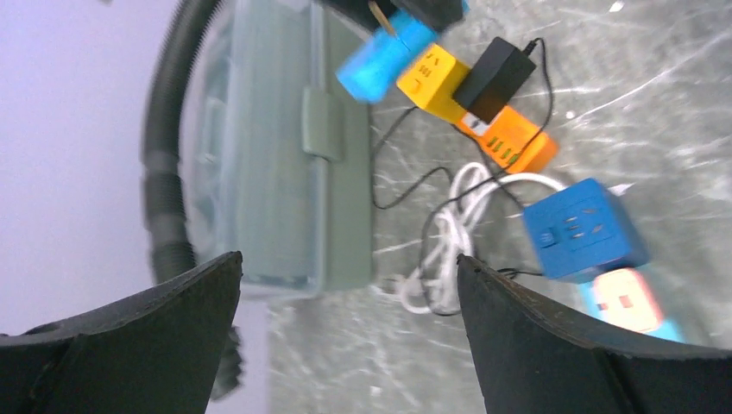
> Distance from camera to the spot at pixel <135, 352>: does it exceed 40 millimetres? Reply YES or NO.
YES
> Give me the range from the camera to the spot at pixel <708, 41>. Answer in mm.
approximately 299 millimetres
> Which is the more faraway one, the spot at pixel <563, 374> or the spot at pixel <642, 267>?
the spot at pixel <642, 267>
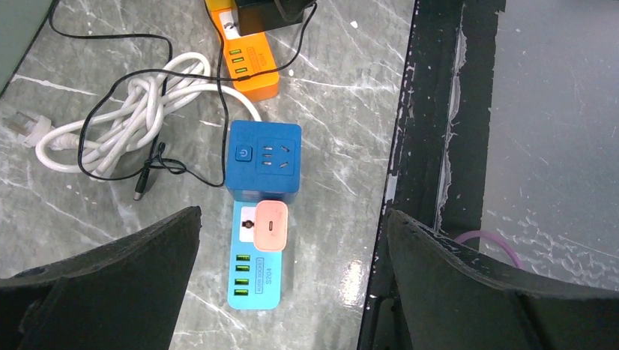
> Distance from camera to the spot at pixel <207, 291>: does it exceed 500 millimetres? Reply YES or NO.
NO
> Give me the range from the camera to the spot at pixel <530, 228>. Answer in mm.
approximately 382 millimetres
